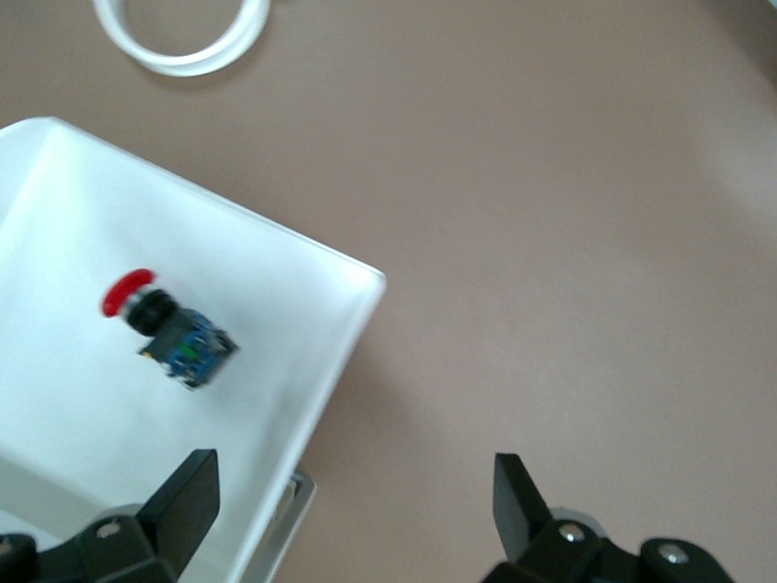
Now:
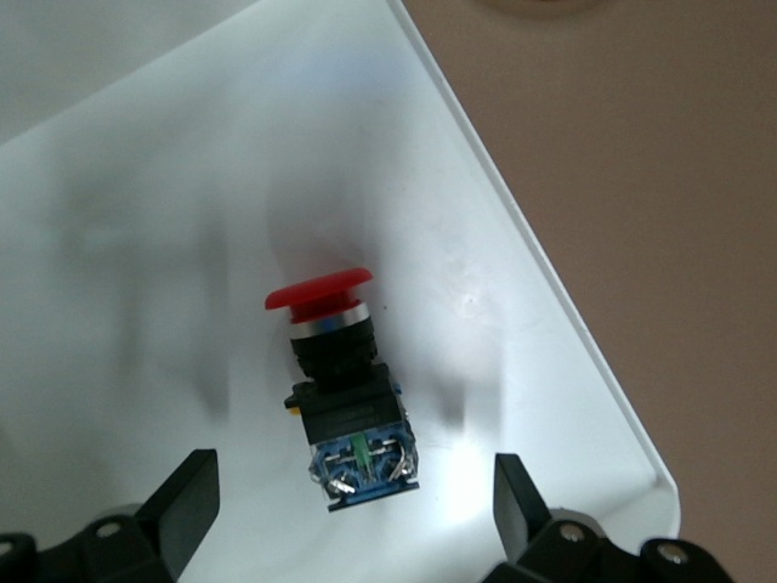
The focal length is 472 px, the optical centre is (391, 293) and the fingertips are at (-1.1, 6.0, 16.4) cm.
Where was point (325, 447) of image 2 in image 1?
[169, 360]
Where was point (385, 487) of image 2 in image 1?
[211, 362]
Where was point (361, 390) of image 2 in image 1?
[168, 323]
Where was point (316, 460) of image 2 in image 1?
[170, 371]
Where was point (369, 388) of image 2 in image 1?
[172, 320]
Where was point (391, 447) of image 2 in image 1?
[203, 341]
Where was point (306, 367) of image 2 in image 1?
[137, 329]
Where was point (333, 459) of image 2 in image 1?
[176, 364]
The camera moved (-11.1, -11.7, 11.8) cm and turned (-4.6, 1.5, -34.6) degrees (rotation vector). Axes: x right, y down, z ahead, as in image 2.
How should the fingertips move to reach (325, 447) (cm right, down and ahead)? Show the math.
In image 1: (169, 360)
Lens distortion: small
Corrected for the turn = (169, 360) rotated by (4.6, -1.5, 34.6) degrees = (166, 181)
Disparity in y = 181 - 447 = -266 px
Pixels from centre = 181 - 293 = -112 px
Depth = (focal length * move down - pixels from centre * move ahead) / disparity = (472 * (-11.7) - (-112) * 11.8) / (-266) = (-5522.4 - (-1321.6)) / (-266) = -4200.8 / (-266) = 15.8 cm
Right of the camera = (x - centre x) * depth / focal length = (325 - 391) * 15.8 / 472 = -2.2 cm
Down from the camera = (y - centre y) * depth / focal length = (447 - 293) * 15.8 / 472 = 5.2 cm
Offset = (right, down, depth) - fingertips = (-2.2, 5.2, 15.8) - (-1.1, 6.0, 16.4) = (-1.1, -0.8, -0.6) cm
If I closed now, would that point be between the fingertips? yes
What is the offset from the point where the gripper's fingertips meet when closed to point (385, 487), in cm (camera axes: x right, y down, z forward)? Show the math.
In image 1: (211, 362)
Lens distortion: small
Corrected for the turn = (211, 362) rotated by (4.6, -1.5, 34.6) degrees = (201, 207)
Disparity in y = 207 - 487 = -280 px
Pixels from centre = 207 - 293 = -86 px
Depth = (focal length * move down - pixels from centre * move ahead) / disparity = (472 * (-11.7) - (-86) * 11.8) / (-280) = (-5522.4 - (-1014.8)) / (-280) = -4507.6 / (-280) = 16.1 cm
Right of the camera = (x - centre x) * depth / focal length = (385 - 391) * 16.1 / 472 = -0.2 cm
Down from the camera = (y - centre y) * depth / focal length = (487 - 293) * 16.1 / 472 = 6.6 cm
Offset = (right, down, depth) - fingertips = (-0.2, 6.6, 16.1) - (-1.1, 6.0, 16.4) = (0.9, 0.6, -0.3) cm
If I closed now, would that point be between the fingertips? yes
